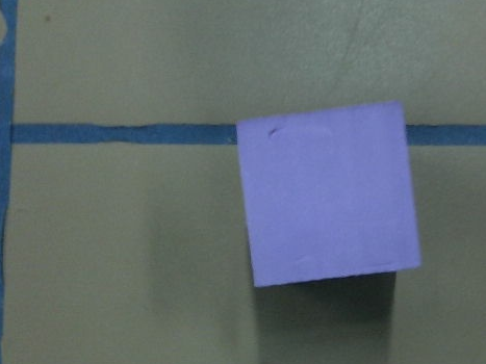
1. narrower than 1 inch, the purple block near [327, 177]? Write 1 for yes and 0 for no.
0
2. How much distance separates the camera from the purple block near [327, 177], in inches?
approx. 7 inches
